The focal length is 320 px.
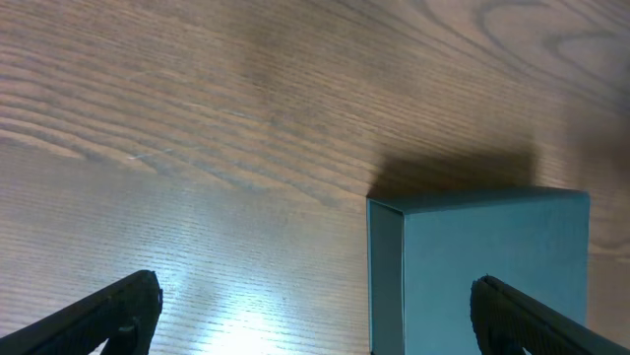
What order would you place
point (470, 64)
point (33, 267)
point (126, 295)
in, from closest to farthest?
point (126, 295) → point (33, 267) → point (470, 64)

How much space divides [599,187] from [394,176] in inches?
11.93

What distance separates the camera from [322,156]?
1.091 feet

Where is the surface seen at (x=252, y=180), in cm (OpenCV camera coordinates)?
(-6.5, 0.3, 31.8)

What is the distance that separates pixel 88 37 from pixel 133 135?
0.297 ft

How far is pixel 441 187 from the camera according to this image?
368mm

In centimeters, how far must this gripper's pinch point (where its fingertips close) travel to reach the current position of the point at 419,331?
22.7

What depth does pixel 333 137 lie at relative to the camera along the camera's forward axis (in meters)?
0.334

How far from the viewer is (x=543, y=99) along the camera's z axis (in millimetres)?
392

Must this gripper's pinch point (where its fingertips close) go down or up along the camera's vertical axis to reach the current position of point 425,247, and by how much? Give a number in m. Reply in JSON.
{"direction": "down", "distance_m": 0.025}

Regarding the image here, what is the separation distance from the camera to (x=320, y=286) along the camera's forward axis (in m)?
0.342

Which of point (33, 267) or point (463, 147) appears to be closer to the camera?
point (33, 267)

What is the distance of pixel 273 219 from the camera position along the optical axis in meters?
0.326

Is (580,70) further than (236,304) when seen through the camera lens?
Yes

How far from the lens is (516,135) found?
387 millimetres

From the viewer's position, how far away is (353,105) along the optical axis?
336mm

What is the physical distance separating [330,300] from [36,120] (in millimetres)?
322

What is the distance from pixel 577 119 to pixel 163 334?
54.3 centimetres

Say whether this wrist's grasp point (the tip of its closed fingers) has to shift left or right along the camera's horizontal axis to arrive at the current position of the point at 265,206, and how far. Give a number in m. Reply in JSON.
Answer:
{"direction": "left", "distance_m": 0.052}

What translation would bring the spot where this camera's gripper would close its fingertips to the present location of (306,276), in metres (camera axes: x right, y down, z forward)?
(-0.011, 0.070, 0.243)

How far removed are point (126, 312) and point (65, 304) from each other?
0.942 feet

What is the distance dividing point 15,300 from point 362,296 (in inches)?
12.79

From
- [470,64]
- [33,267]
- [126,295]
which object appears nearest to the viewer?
[126,295]

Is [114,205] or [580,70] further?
[580,70]

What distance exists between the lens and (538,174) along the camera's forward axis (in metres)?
0.399

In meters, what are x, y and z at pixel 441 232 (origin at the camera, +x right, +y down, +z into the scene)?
(0.107, 0.047, 0.276)

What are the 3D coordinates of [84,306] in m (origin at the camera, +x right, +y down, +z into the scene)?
(-0.051, 0.028, 0.069)
